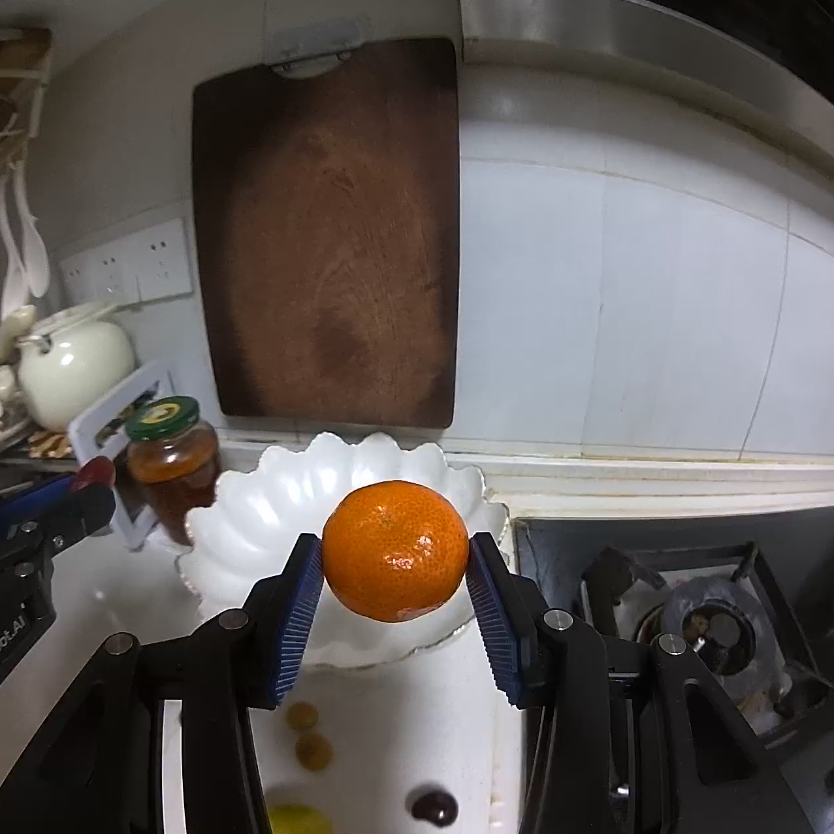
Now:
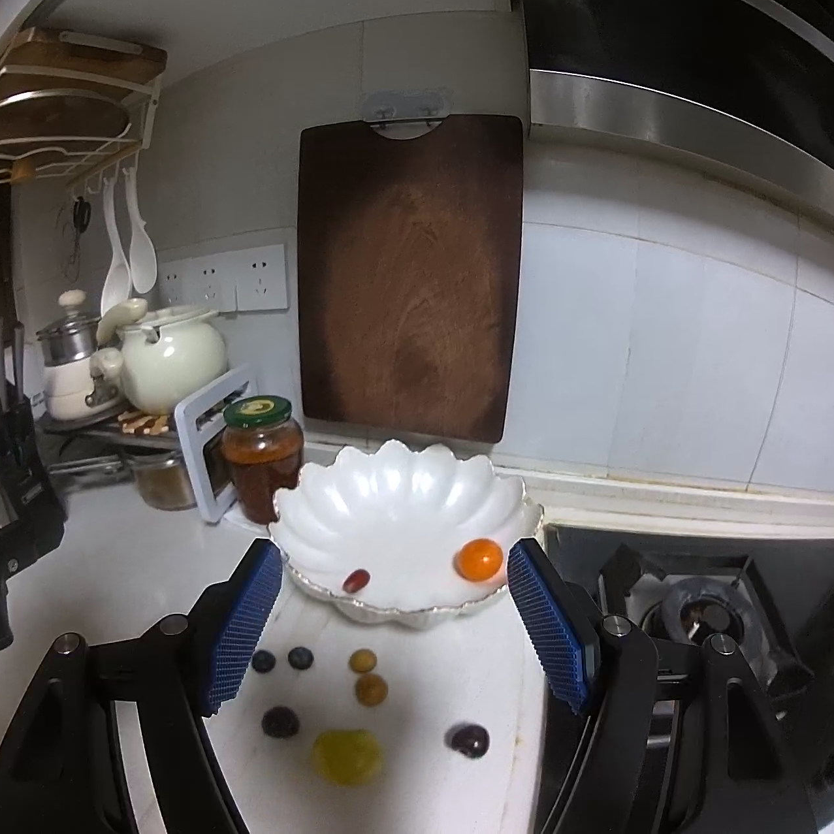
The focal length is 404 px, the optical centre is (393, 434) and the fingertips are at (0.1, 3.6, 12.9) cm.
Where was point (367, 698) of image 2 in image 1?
[310, 763]
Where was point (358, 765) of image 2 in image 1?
out of view
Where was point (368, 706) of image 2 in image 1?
[312, 771]
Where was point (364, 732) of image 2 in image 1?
[309, 810]
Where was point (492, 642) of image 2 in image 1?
[456, 679]
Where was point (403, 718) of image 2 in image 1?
[355, 781]
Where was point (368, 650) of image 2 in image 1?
[307, 702]
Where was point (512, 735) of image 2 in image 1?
[486, 793]
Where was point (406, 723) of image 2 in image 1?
[359, 788]
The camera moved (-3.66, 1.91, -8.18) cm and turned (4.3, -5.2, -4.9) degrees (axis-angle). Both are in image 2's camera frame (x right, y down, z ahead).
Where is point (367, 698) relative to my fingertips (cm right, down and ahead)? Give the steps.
In image 1: (310, 763)
Lens distortion: too large to triangulate
Depth ≈ 26.5 cm
Right of the camera ≈ -2.1 cm
Down from the camera ≈ 20.6 cm
Offset = (right, down, depth) - fingertips = (-2.1, 20.6, 26.5) - (0.1, 3.6, 12.9) = (-2.2, 17.0, 13.6) cm
Would the fingertips close on that exact spot? no
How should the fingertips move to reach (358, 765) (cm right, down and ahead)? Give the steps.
In image 1: out of view, so can't triangulate
Depth ≈ 19.4 cm
Right of the camera ≈ -2.3 cm
Down from the camera ≈ 21.3 cm
Offset = (right, down, depth) - fingertips = (-2.3, 21.3, 19.4) - (0.1, 3.6, 12.9) = (-2.4, 17.7, 6.5) cm
Would the fingertips close on that exact spot? no
